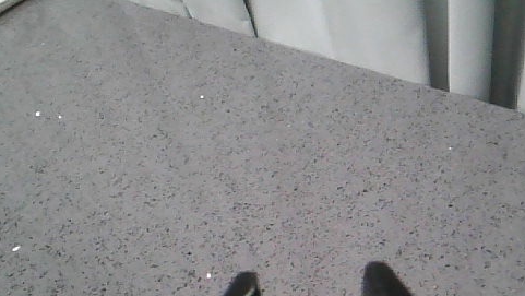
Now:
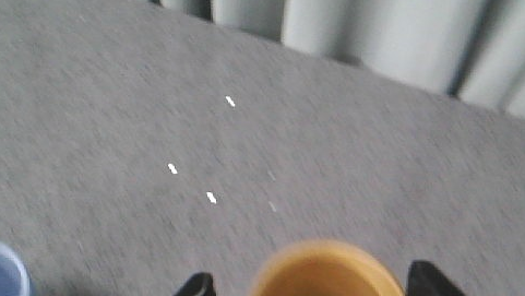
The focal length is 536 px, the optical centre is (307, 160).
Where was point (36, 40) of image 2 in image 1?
[309, 149]
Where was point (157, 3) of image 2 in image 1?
[448, 93]
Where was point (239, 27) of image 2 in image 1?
out of view
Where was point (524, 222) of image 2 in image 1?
out of view
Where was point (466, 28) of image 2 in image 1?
out of view
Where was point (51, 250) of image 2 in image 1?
out of view
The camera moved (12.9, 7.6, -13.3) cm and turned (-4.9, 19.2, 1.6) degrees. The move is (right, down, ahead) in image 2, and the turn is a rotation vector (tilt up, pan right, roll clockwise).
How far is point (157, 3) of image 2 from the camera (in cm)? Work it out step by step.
Match in image 1: (448, 93)
Lens distortion: small
With the camera's turn undone = (448, 93) rotated by (4.9, -19.2, -1.6) degrees = (263, 47)
Parallax in x = 263 - 157 = 106 px
Pixels from centre = 263 - 307 = -44 px
Depth = (focal length * move right - pixels from centre * move ahead) / parallax = (536 * 12.9 - (-44) * (-13.3)) / 106 = (6914.4 - 585.2) / 106 = 6329.2 / 106 = 59.7 cm
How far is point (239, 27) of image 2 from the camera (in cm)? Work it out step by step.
Match in image 1: out of view, so can't triangulate
Depth by eye ~ 59.9 cm
